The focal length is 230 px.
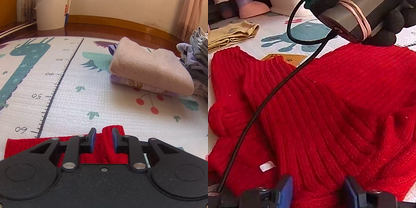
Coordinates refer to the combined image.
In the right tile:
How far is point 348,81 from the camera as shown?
0.975ft

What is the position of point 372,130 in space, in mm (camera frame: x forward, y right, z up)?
(191, 52, -22)

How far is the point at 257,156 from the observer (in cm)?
19.4

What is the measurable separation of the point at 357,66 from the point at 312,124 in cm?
15.6

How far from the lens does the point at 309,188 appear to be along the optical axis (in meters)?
0.15

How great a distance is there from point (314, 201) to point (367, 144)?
6.9 centimetres

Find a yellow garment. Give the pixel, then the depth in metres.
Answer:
(224, 38), 0.552 metres

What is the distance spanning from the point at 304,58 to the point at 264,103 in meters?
0.19

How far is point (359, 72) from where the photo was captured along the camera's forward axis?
1.033 feet

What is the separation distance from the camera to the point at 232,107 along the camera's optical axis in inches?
10.35

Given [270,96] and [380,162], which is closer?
[380,162]

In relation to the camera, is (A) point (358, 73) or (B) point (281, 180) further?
(A) point (358, 73)

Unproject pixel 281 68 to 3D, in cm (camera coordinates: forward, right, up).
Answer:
(31.1, -4.2, 4.9)

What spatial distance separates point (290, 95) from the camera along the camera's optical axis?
0.25m

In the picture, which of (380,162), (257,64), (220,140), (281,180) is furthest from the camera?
(257,64)

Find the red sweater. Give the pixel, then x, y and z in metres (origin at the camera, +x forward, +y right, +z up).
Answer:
(351, 111), at (0.218, 0.038, -0.007)

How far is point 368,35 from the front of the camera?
0.20m

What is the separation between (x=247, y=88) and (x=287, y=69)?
0.190 feet

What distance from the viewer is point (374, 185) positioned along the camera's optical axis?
0.15m
